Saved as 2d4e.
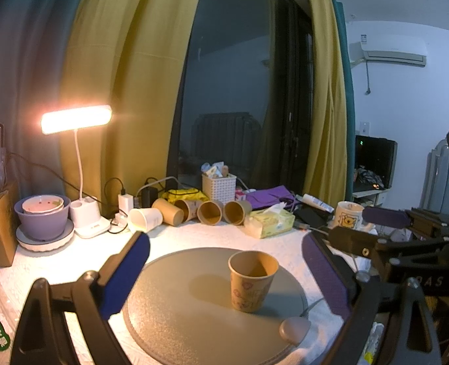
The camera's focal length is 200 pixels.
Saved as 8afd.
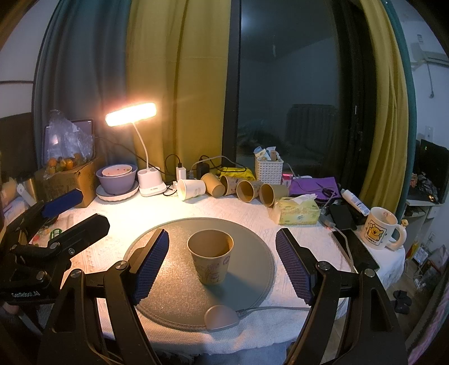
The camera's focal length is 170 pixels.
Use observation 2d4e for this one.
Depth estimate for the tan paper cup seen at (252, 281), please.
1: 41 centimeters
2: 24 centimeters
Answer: 2: 24 centimeters
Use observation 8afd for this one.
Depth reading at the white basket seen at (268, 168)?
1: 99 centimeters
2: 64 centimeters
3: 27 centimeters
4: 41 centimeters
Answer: 2: 64 centimeters
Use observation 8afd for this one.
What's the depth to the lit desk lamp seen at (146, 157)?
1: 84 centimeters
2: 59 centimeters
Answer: 2: 59 centimeters
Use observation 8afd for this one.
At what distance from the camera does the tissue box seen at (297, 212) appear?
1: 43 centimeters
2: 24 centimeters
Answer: 1: 43 centimeters
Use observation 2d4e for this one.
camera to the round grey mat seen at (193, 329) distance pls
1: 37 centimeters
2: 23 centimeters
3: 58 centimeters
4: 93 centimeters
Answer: 2: 23 centimeters
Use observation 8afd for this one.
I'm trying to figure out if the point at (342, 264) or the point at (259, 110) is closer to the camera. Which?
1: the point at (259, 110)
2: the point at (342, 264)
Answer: 2: the point at (342, 264)
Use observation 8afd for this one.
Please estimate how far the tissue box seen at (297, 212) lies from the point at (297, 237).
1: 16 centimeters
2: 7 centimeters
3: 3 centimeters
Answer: 2: 7 centimeters
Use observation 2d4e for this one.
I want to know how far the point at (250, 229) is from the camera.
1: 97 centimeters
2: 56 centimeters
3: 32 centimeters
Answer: 2: 56 centimeters
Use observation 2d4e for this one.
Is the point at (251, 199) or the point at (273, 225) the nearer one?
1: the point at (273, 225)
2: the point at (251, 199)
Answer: 1: the point at (273, 225)
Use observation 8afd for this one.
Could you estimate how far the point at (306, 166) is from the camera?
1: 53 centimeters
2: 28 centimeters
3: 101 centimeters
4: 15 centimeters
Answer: 3: 101 centimeters
